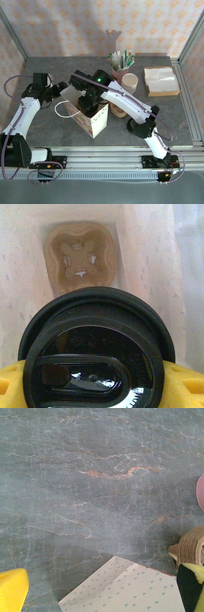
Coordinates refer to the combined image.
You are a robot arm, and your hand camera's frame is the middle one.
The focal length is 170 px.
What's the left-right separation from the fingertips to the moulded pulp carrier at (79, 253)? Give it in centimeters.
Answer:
3.0 cm left.
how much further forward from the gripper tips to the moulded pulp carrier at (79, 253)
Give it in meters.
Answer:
Approx. 0.241 m.
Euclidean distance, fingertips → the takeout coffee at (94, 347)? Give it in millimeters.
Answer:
Approx. 23 mm.
